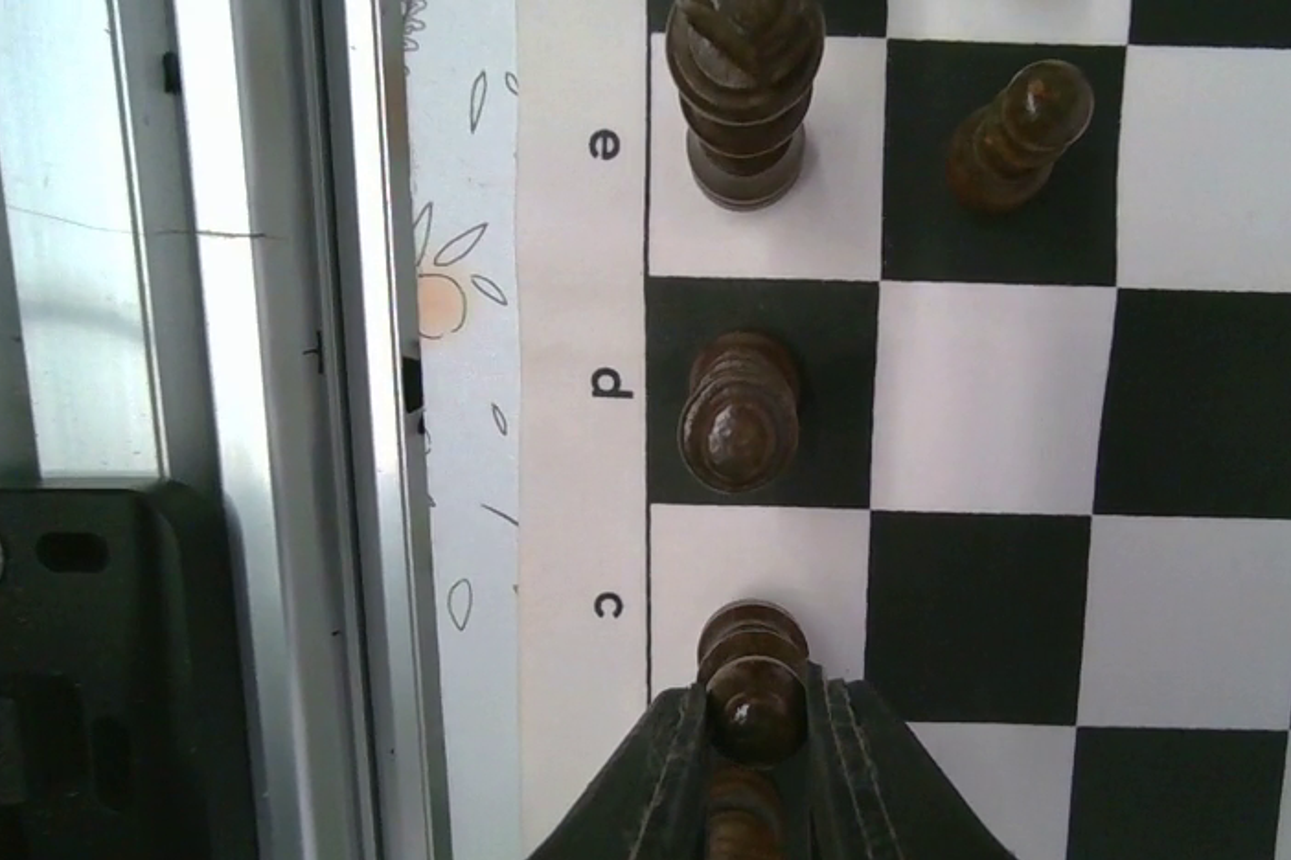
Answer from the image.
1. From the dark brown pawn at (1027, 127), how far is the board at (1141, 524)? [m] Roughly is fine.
about 0.07 m
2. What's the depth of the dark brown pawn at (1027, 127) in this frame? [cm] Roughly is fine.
about 10 cm
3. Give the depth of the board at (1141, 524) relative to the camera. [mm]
about 131 mm
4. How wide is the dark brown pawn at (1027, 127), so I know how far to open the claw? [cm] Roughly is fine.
about 1 cm
